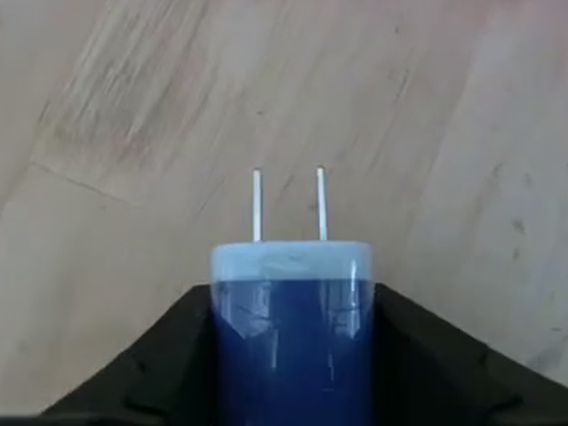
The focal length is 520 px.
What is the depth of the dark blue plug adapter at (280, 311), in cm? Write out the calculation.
True span ≈ 2.6 cm
Endpoints: (214, 314), (372, 309)
Span in the image = √((372 − 214)² + (314 − 309)²) = 158 px
Depth = focal length × true span ÷ span in the image = 520 × 2.6 ÷ 158 = 8.6 cm
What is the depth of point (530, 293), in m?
0.085
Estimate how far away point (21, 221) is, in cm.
10.3
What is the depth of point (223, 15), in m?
0.099
